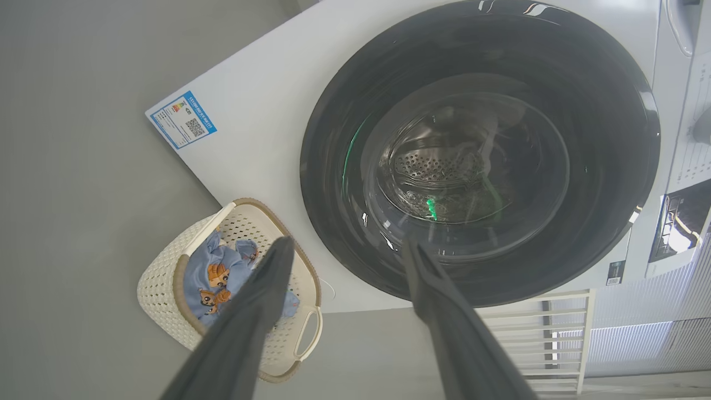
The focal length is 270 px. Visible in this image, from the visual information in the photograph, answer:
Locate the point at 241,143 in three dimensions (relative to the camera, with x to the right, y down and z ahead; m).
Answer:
(-0.180, -0.082, 0.429)

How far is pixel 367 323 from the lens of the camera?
40.28 inches

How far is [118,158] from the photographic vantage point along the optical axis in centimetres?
40.2

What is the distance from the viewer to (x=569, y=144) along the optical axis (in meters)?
0.34

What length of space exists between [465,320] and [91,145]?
0.52 meters

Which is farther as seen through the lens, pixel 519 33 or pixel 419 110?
pixel 419 110

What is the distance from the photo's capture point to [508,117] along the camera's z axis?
1.161 feet

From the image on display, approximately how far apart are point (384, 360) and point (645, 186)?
104.4 cm

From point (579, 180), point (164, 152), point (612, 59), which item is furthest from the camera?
point (164, 152)

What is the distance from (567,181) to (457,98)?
7.58 inches

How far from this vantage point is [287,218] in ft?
1.69

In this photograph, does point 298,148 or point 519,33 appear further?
point 298,148

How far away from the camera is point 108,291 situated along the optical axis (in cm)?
35.2

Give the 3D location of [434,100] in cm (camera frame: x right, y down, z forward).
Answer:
(10.2, -12.1, 34.8)

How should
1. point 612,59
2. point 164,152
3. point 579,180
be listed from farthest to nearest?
point 164,152, point 579,180, point 612,59

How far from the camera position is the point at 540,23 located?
258mm

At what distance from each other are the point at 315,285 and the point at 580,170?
48.7 cm

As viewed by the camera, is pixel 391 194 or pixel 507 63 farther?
pixel 391 194

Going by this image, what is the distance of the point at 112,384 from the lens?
331mm

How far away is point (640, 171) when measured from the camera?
309 millimetres

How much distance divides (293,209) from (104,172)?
0.927 ft

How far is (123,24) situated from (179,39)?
0.355 feet

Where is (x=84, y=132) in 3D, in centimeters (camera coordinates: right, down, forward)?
(-38.2, -8.9, 36.7)
